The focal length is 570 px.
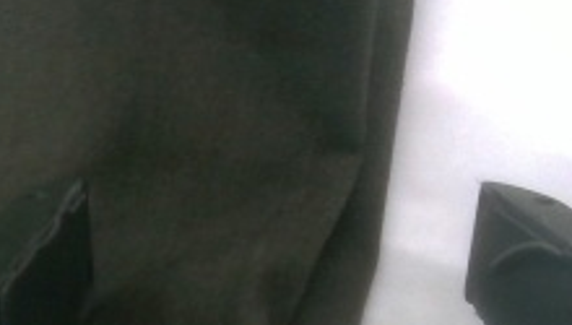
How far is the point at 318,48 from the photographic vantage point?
0.465 feet

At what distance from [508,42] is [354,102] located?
0.05m

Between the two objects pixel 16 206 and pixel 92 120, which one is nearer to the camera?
pixel 16 206

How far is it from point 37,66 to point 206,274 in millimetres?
79

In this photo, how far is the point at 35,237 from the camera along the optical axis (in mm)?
78

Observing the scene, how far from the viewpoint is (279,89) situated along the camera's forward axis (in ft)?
0.48

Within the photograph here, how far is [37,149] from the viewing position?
15.3 cm

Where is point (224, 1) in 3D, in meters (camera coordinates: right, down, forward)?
(-0.016, -0.042, 0.146)

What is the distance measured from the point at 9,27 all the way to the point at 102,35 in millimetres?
30

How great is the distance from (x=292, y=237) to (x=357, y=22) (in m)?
0.05

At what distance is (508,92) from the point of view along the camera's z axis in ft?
0.53

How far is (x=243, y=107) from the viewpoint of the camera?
0.15 metres

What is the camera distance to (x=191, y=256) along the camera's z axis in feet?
0.45

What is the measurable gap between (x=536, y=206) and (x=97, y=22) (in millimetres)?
121

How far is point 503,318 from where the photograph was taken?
0.09 metres

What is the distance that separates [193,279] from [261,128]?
4.3cm

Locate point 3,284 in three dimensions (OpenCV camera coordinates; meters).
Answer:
(-0.035, 0.015, 0.066)

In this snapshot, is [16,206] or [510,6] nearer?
[16,206]

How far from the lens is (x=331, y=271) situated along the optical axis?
0.14 meters

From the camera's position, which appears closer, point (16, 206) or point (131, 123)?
point (16, 206)

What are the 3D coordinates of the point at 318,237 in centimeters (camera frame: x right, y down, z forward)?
(0.7, 1.8, 13.6)
